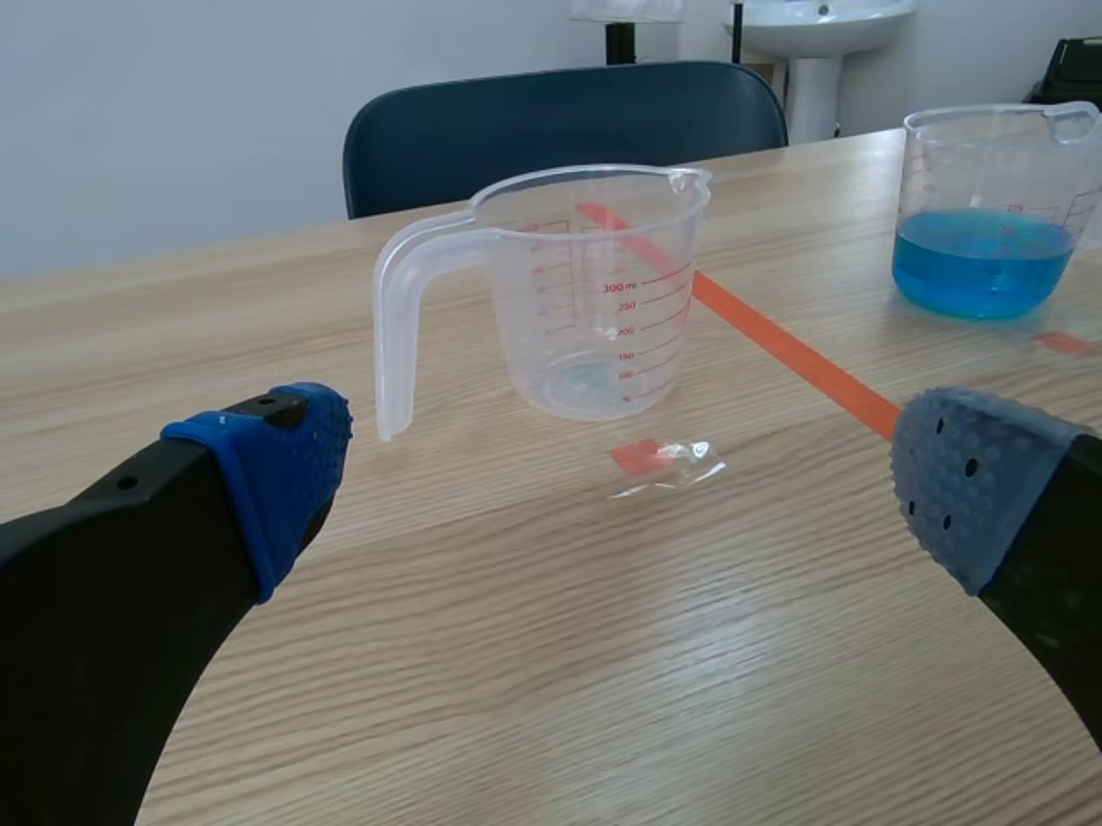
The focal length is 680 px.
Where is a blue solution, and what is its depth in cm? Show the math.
Position in the image: (966, 262)
Opposite edges: (984, 210), (984, 317)
Span in the image = 317 − 210 = 107 px
Physical span ≈ 5.3 cm
Depth = focal length × physical span / span in the image = 680 × 5.3 / 107 = 33.7 cm
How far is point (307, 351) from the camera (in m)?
0.361
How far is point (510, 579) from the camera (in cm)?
21.6
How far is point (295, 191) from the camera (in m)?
1.055
